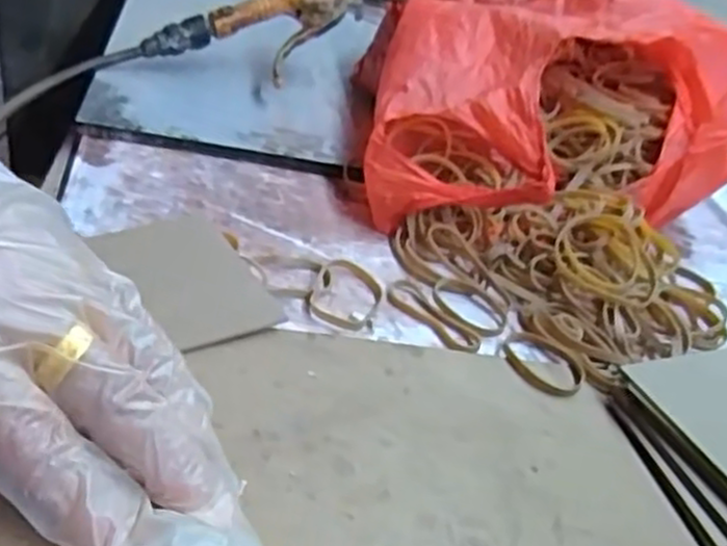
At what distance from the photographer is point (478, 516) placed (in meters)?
0.363

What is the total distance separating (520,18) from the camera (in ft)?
2.146

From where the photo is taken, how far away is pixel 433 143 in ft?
2.008

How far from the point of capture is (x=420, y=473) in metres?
0.376

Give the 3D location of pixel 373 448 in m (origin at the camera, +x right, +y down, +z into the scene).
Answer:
(0.004, 0.091, 0.381)

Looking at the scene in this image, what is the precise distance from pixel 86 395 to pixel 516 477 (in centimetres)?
27.5

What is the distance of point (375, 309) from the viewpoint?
484mm

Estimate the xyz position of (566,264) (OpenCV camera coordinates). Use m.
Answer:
(0.132, 0.000, 0.540)

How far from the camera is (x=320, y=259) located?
512 millimetres

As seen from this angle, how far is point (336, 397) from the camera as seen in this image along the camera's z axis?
404 mm

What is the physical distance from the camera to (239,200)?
555 mm

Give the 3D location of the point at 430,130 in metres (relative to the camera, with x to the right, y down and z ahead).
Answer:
(0.045, -0.100, 0.608)

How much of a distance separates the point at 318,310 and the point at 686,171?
0.318m

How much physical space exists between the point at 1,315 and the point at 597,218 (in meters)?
0.466

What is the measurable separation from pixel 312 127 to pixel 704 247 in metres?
0.333

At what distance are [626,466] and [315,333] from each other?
7.31 inches

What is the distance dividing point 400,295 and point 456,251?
0.060 m

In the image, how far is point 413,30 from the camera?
664mm

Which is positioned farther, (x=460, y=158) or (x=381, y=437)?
(x=460, y=158)
